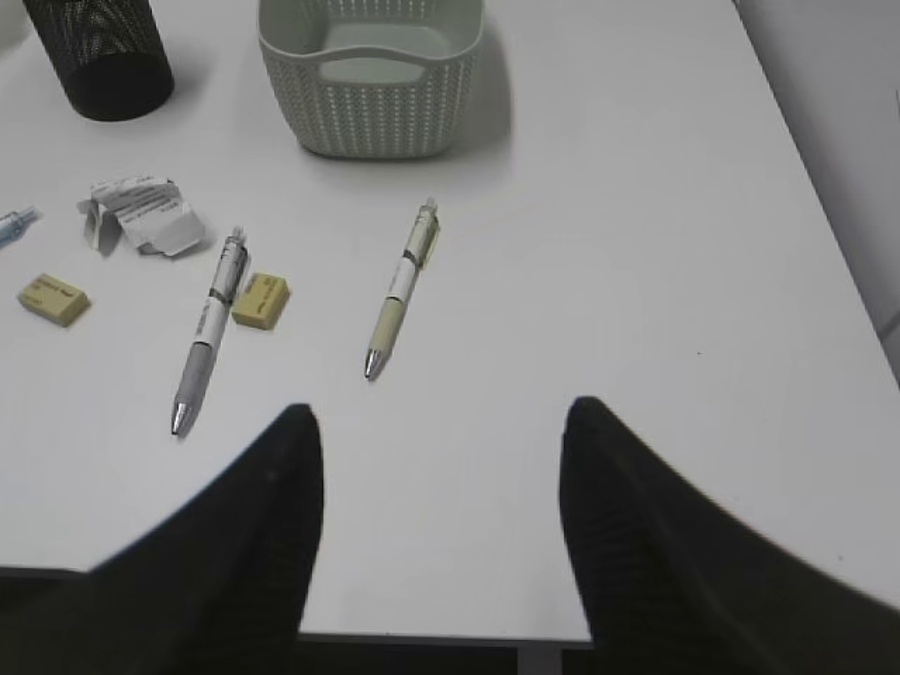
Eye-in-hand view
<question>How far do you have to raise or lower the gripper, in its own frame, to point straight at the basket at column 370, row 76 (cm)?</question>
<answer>Up by 2.5 centimeters</answer>
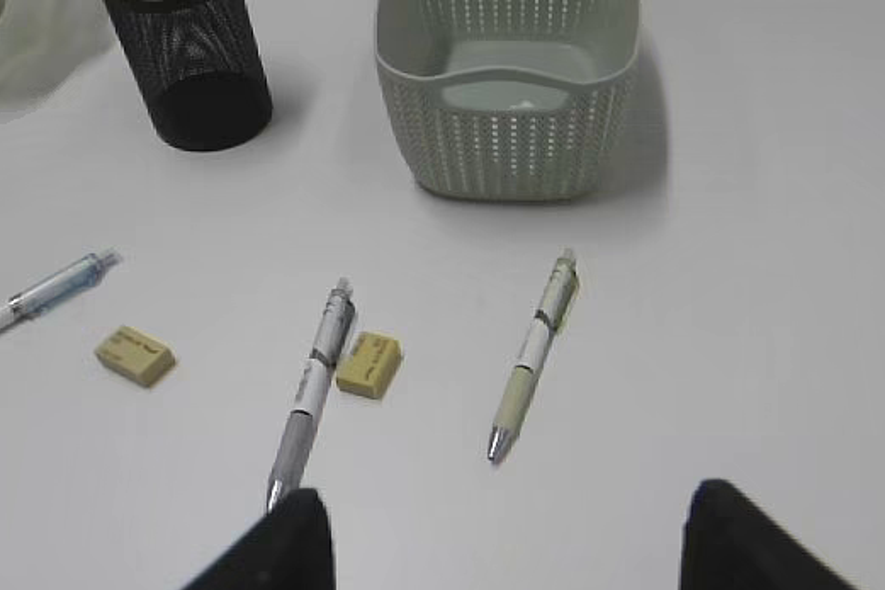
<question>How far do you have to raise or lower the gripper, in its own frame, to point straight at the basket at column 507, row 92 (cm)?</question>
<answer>Up by 2.4 centimeters</answer>
